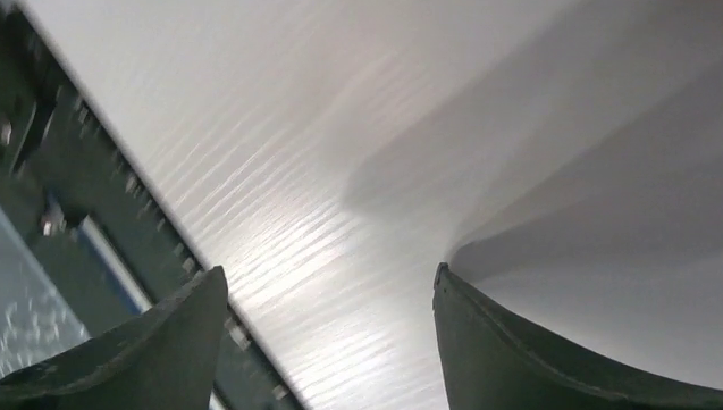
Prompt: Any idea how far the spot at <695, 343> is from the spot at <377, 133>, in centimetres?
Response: 9.8 cm.

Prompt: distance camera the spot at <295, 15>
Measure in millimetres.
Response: 146 mm.

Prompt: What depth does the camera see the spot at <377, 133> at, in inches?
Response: 5.8 in.

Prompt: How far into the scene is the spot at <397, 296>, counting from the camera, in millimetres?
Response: 163 mm.

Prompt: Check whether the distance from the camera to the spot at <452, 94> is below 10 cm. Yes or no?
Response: No.

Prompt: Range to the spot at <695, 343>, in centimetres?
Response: 12.3 cm.

